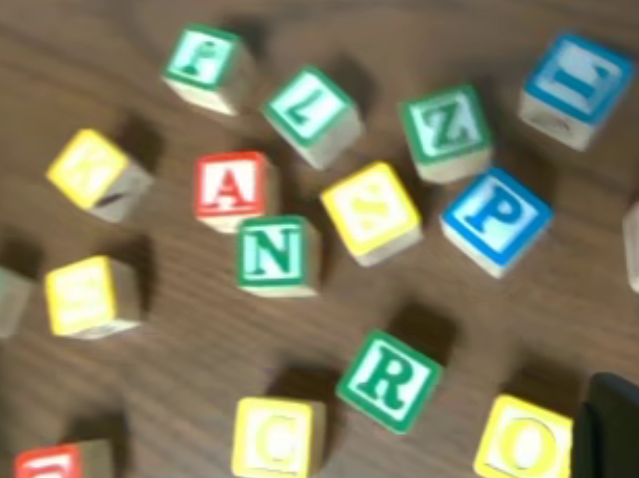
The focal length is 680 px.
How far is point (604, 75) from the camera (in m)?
0.259
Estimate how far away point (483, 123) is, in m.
0.269
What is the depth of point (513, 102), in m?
0.297
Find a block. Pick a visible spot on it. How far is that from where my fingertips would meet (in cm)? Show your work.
Where the fingertips would meet: at (248, 455), depth ≈ 9.5 cm
Block: at (581, 75), depth ≈ 26.1 cm
Forward = object depth - fingertip depth = 26.1 - 9.5 = 16.6 cm
Right of the fingertips ≈ 12.9 cm
Down from the fingertips ≈ -8.6 cm
Distance = √(forward² + right² + down²) = √(16.6² + 12.9² + (-8.6)²) = 22.7 cm
